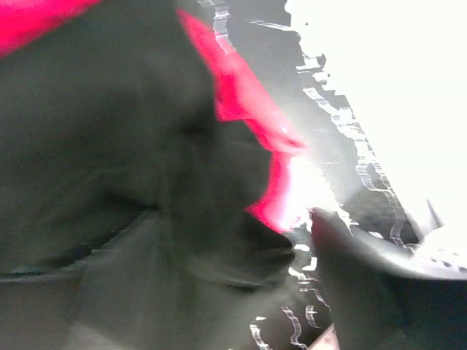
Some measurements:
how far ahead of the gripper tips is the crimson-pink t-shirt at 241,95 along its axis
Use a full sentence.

Looking down the gripper's axis, the fingertips are behind the crimson-pink t-shirt at 241,95 by 3.7 inches.

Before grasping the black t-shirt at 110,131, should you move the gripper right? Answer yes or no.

no

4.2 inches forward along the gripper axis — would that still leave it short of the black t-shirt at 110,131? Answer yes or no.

no

